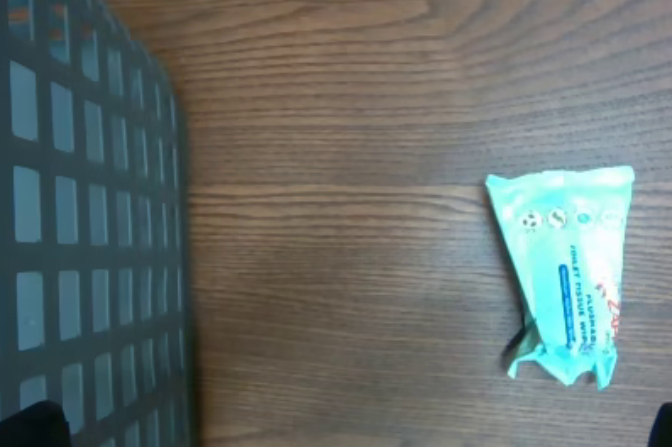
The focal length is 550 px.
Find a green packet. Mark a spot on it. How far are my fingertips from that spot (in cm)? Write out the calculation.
Where the fingertips would meet: at (343, 433), depth ≈ 9.5 cm
Green packet: at (559, 209), depth ≈ 32.6 cm
Forward = object depth − fingertip depth = 32.6 − 9.5 = 23.1 cm
Right of the fingertips ≈ 12.6 cm
Down from the fingertips ≈ -5.2 cm
Straight-line distance = √(forward² + right² + down²) = √(23.1² + 12.6² + (-5.2)²) = 26.8 cm
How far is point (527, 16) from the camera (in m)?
0.349
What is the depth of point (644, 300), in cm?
33.3
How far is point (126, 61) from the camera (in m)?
0.281
